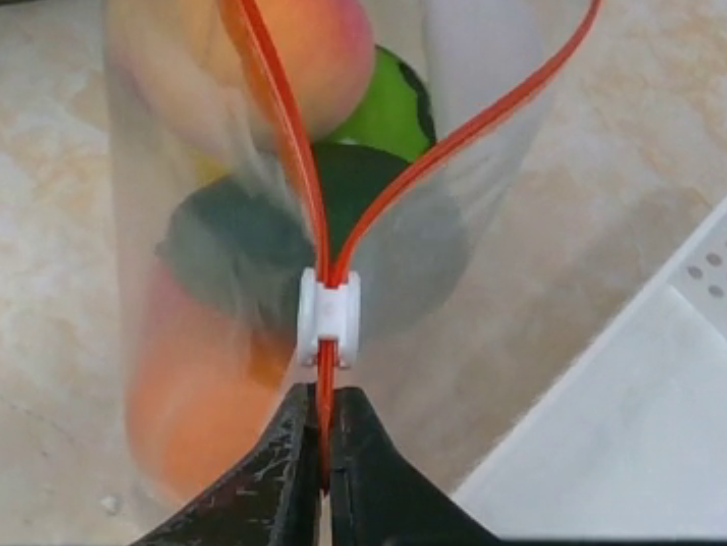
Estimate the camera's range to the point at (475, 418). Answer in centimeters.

38.9

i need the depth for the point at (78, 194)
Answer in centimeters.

38.9

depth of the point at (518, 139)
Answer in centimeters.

43.9

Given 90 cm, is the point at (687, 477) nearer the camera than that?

yes

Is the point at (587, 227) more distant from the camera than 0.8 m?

no

